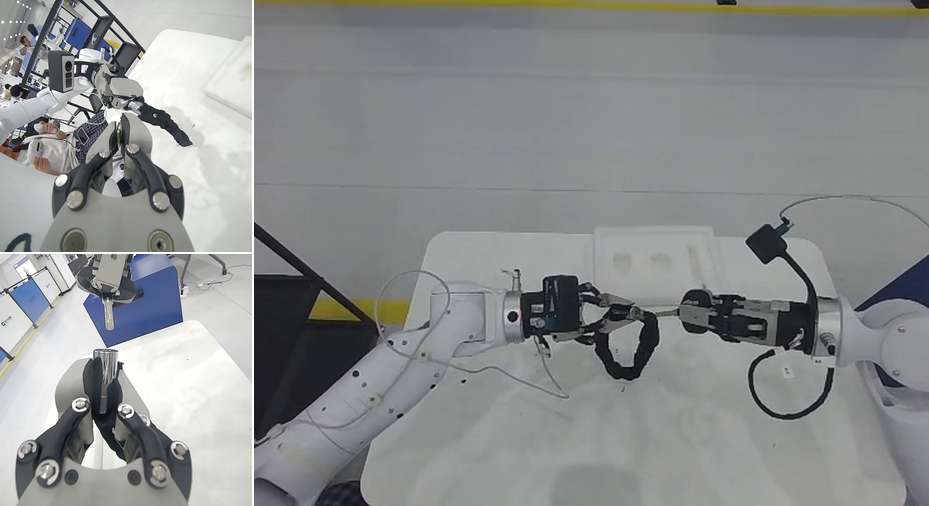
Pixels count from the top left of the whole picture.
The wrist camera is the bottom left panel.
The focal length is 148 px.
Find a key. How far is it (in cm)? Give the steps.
Pixel: (107, 315)
Edges: (107, 294), (110, 330)
Size in the image = √((110 − 107)² + (330 − 294)²) = 36 px
True size ≈ 3.4 cm
Distance = focal length × true size ÷ size in the image = 148 × 3.4 ÷ 36 = 14.0 cm
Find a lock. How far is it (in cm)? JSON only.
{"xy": [106, 368], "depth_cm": 10.9}
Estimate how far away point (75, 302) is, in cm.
421.0
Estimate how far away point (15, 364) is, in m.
2.949
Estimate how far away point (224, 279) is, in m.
1.831
